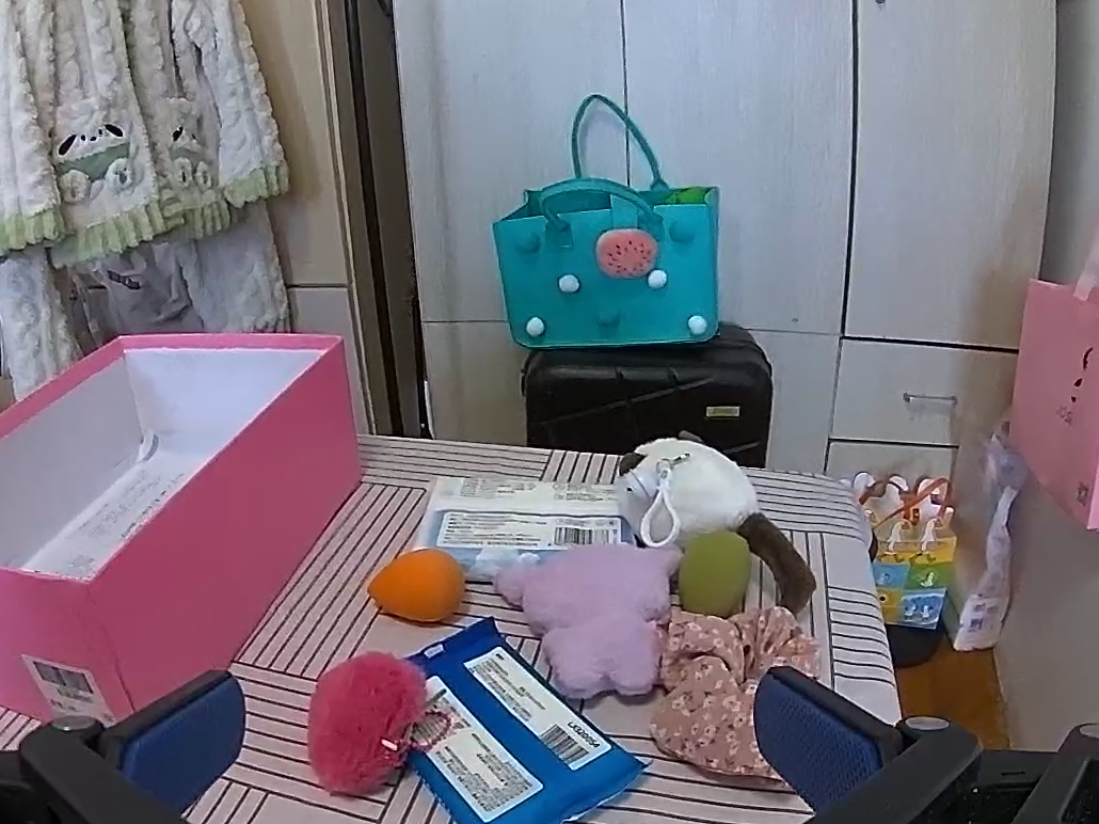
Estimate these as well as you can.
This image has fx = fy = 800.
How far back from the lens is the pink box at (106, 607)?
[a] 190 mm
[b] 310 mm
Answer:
[b]
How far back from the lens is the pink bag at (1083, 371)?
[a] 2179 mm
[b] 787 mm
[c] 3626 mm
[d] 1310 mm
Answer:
[b]
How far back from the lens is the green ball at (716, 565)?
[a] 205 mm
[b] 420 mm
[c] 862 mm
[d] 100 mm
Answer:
[b]
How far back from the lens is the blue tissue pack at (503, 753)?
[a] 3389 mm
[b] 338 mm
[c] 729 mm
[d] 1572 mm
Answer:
[b]
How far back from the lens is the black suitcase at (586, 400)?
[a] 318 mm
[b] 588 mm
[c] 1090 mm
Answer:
[c]
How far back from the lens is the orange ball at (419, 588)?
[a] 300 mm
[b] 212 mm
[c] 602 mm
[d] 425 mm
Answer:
[d]
